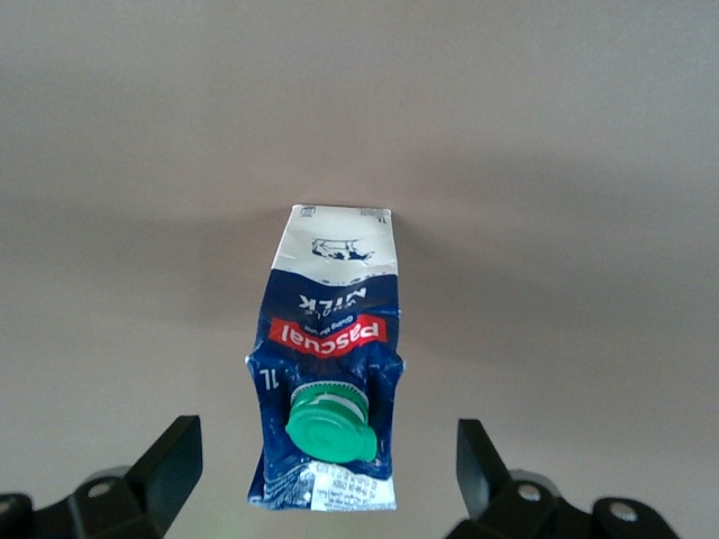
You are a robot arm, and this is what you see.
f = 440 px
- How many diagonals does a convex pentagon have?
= Five diagonals.
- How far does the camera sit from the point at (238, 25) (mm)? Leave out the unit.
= 272
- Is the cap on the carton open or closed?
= The cap on the carton is closed.
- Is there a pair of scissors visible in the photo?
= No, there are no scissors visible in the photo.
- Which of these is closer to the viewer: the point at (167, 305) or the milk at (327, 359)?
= milk at (327, 359)
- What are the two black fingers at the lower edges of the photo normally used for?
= Gripping and holding objects.
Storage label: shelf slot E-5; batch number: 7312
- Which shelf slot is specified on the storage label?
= The storage label specifies shelf slot E-5.
